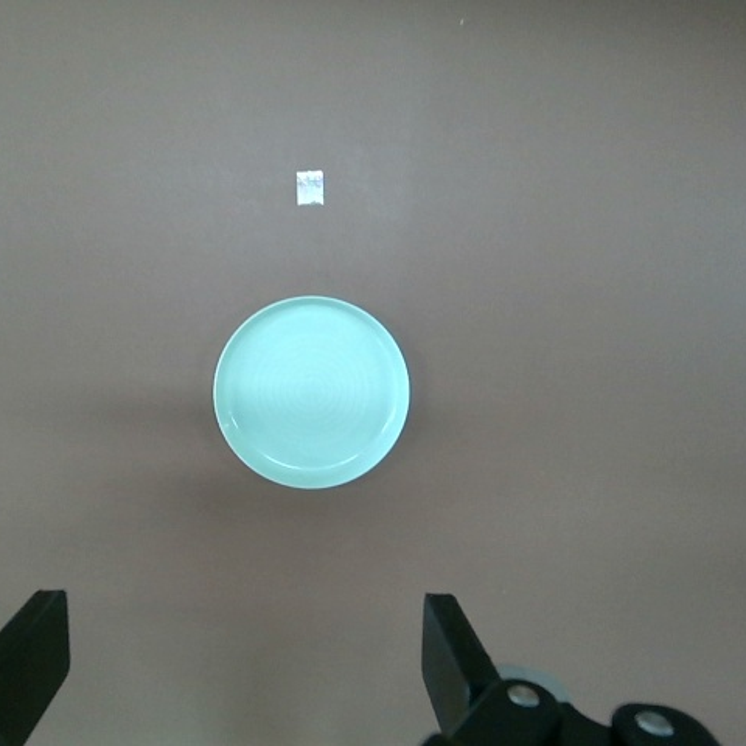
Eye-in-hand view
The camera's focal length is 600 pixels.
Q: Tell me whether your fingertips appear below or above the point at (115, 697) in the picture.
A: The fingertips appear above the point at (115, 697) in the picture.
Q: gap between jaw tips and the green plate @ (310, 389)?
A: I'd put it at 423 mm.
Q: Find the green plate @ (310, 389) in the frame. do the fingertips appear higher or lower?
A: The fingertips are lower in the frame.
